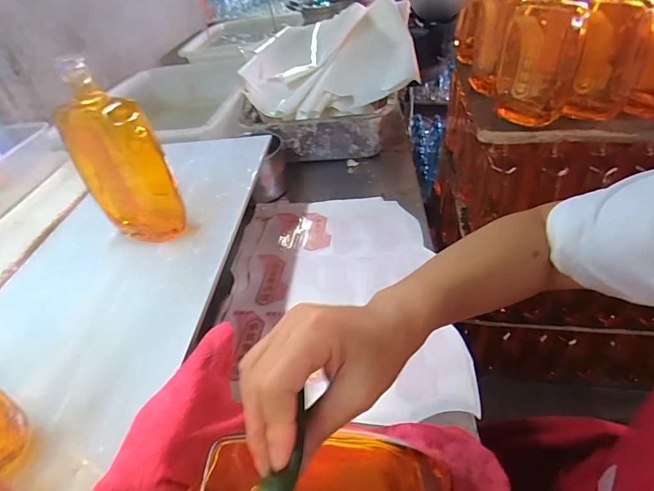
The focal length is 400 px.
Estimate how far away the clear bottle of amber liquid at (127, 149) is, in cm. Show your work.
Endpoints: (66, 57), (162, 242)
Real size ~ 22.0 cm
Size in pixels = sqrt((162 - 66)**2 + (242 - 57)**2) = 208 px
Depth = focal length * real size / size in pixels = 400 * 22.0 / 208 = 42.3 cm
